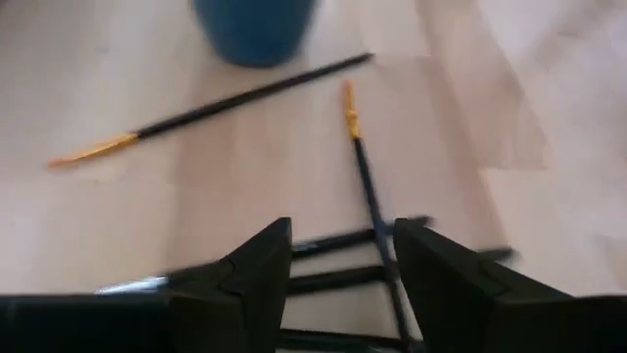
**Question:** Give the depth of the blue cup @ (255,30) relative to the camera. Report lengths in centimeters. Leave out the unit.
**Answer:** 15.1

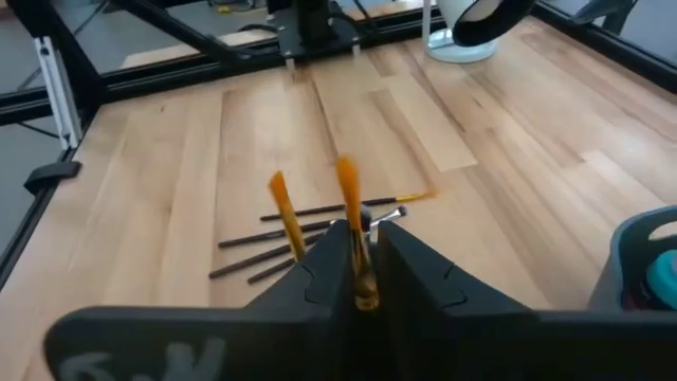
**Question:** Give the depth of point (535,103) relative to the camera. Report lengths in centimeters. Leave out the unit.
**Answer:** 40.8

